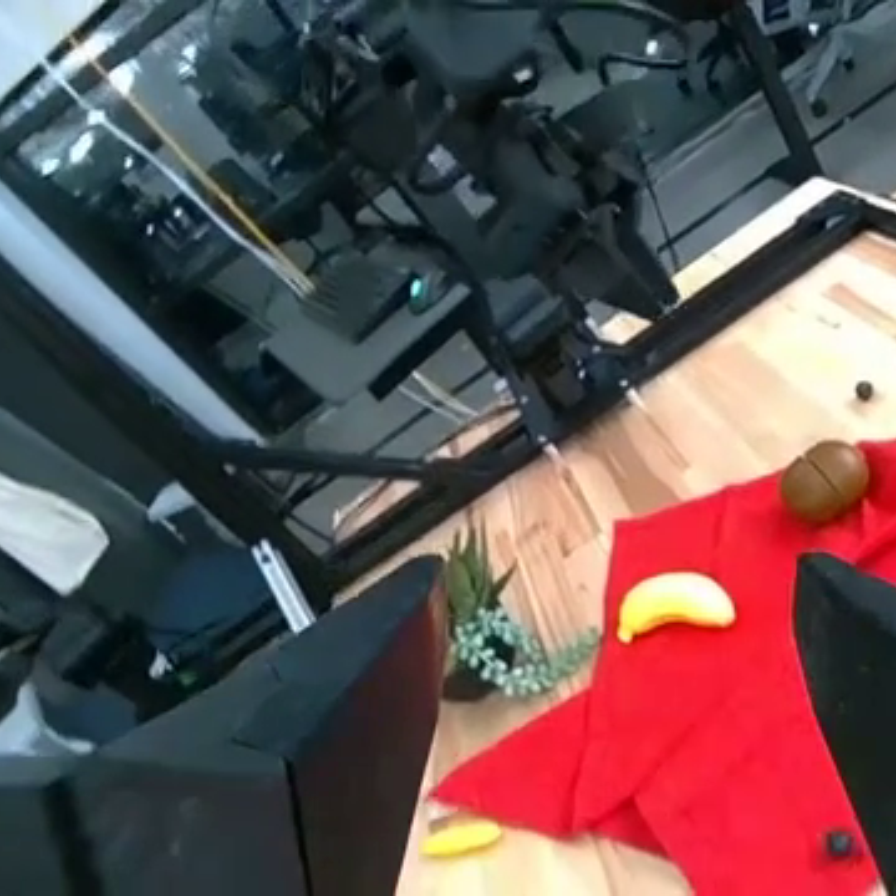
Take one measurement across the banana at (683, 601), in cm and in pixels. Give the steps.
Real size ≈ 8.2 cm
Edge pixels: (621, 611), (727, 595)
Apparent size = √((727 - 621)² + (611 - 595)²) = 107 px
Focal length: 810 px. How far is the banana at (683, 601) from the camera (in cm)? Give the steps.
Depth = focal length × real size / apparent size = 810 × 8.2 / 107 = 62.1 cm
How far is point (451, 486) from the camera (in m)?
0.908
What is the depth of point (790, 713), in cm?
48.9
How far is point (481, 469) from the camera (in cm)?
89.8
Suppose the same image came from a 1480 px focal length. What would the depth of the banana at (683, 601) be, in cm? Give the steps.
Depth = focal length × real size / apparent size = 1480 × 8.2 / 107 = 113.4 cm
